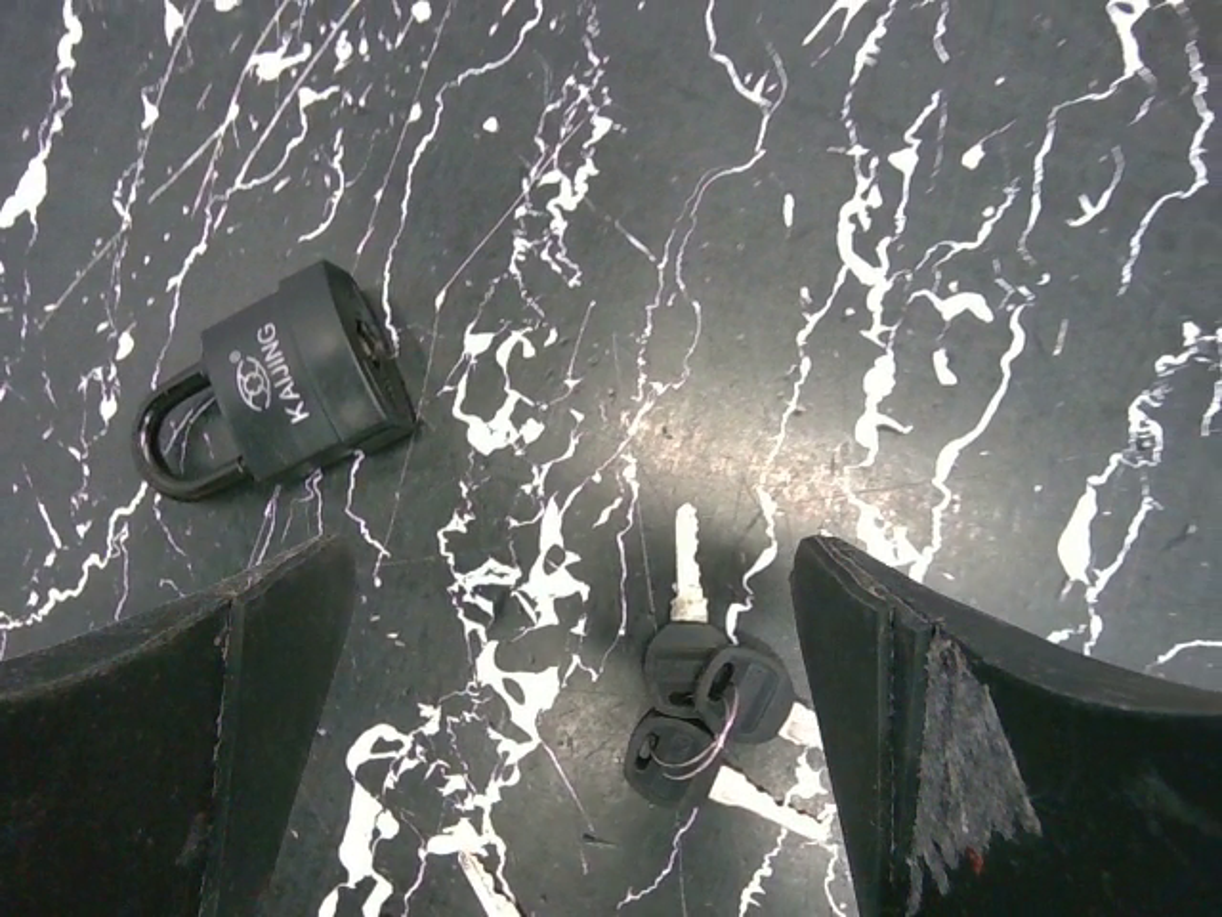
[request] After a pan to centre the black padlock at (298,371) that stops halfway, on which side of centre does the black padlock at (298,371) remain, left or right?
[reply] Left
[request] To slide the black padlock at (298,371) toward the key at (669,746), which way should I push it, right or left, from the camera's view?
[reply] Right
